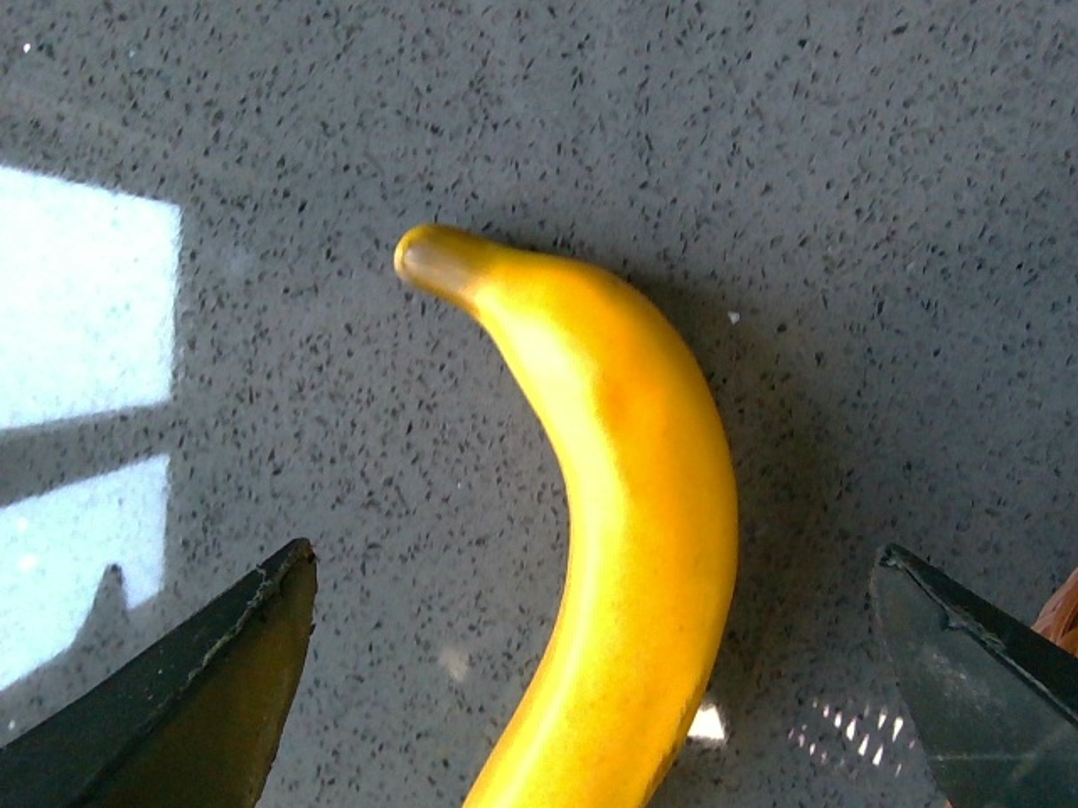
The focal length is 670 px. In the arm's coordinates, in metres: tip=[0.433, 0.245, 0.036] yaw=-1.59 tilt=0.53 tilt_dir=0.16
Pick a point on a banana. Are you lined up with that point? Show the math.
Banana: at (612, 382)
Spot straight below the gripper: (596, 513)
Gap right in the image ≈ 0.003 m
Gap up in the image ≈ 0.029 m
Image right, in the arm's axes = (cos(yaw), sin(yaw)) = (cos(-1.59), sin(-1.59)) = (-0.019, -1.000)
Image up, in the arm's axes = (-sin(yaw), cos(yaw)) = (1.000, -0.019)
Move = gap right × image right + gap up × image up = 0.003 × (-0.019, -1.000) + 0.029 × (1.000, -0.019) = (0.029, -0.004) m
New position = tip + move = (0.433, 0.245) + (0.029, -0.004) = (0.462, 0.241) m
Distance to move = √(0.029² + (-0.004)²) = 0.029 m
Lined up (within 0.02 m)? 0.029 ≥ 0.02, so no
